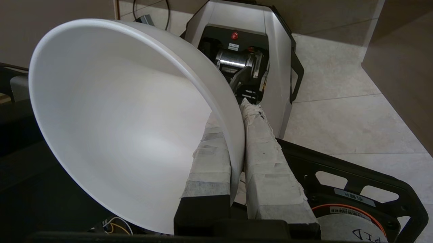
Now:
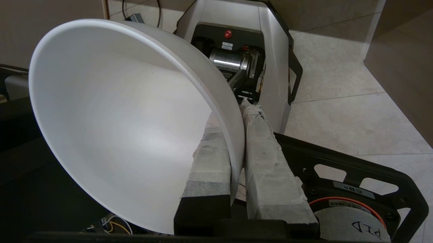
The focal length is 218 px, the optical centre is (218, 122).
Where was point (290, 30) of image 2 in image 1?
[293, 33]
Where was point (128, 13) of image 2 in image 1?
[138, 14]
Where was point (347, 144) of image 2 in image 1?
[345, 143]
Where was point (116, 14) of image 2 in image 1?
[127, 14]
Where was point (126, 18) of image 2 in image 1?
[136, 19]
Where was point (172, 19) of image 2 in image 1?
[181, 21]
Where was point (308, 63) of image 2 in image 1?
[309, 65]
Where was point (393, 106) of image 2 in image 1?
[389, 107]
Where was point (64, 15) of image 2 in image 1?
[78, 14]
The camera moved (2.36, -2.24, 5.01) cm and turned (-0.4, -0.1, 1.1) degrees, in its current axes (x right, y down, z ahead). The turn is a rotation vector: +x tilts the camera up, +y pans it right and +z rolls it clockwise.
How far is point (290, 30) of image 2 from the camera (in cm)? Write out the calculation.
Same point in image 1: (293, 33)
Lens distortion: small
With the camera's turn undone = (293, 33) rotated by (0.4, 0.1, -1.1) degrees = (292, 30)
Parallax in x = 292 - 290 = 2 px, too small to triangulate
Estimated depth ≈ 94.0 cm
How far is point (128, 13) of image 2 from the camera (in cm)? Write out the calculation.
Same point in image 1: (138, 14)
Lens distortion: small
With the camera's turn undone = (138, 14) rotated by (0.4, 0.1, -1.1) degrees = (136, 14)
Parallax in x = 136 - 128 = 8 px, too small to triangulate
Estimated depth ≈ 112.9 cm
